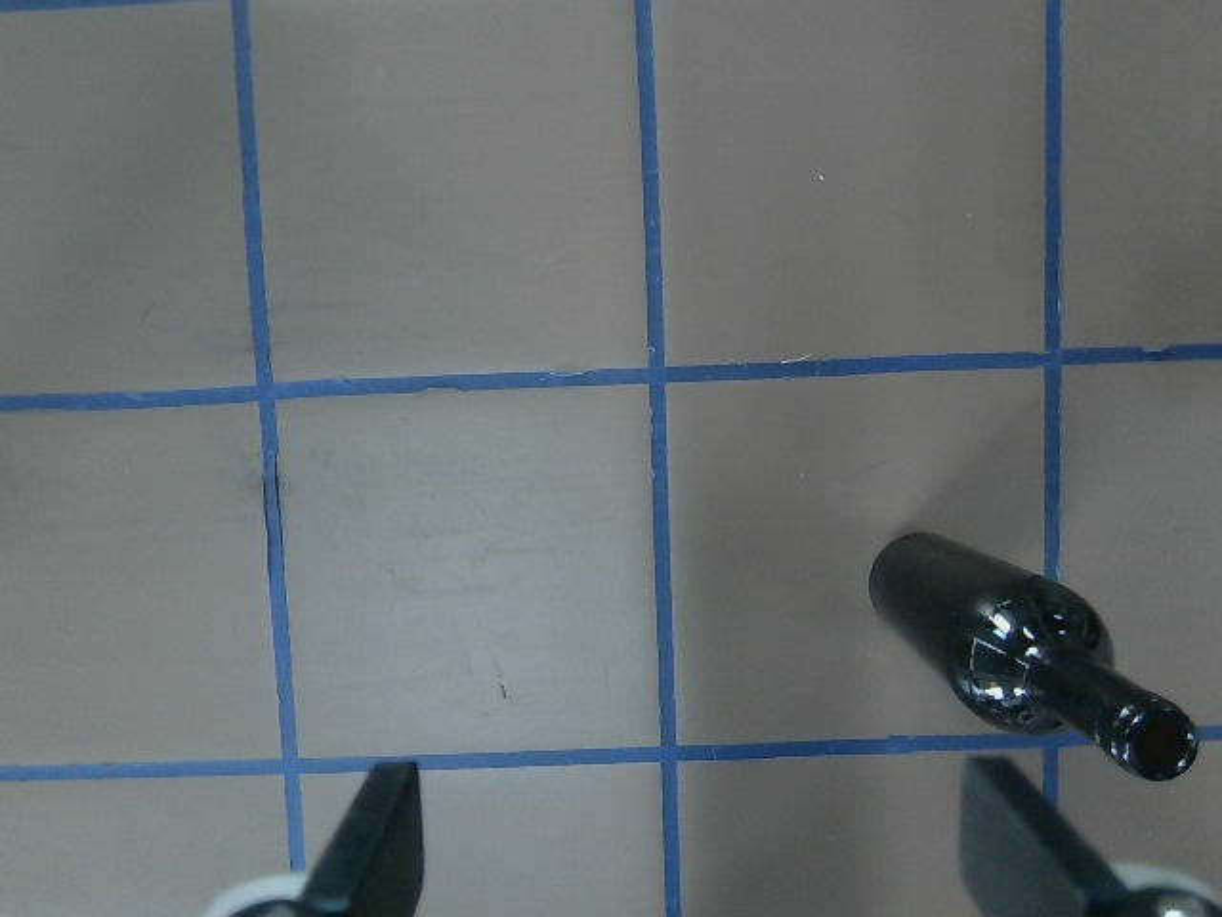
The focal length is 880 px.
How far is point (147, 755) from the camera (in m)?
0.563
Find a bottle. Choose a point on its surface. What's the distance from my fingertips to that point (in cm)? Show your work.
Where the fingertips would meet: pixel (684, 779), depth ~ 16.0 cm
Bottle: pixel (1016, 640), depth ~ 37.7 cm
Ahead = object depth - fingertip depth = 37.7 - 16.0 = 21.7 cm
Right of the fingertips ~ 15.8 cm
Down from the fingertips ~ 2.0 cm
Straight-line distance = sqrt(ahead**2 + right**2 + down**2) = sqrt(21.7**2 + 15.8**2 + 2.0**2) = 26.9 cm
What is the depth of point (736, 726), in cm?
55.7
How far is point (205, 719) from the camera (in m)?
0.561
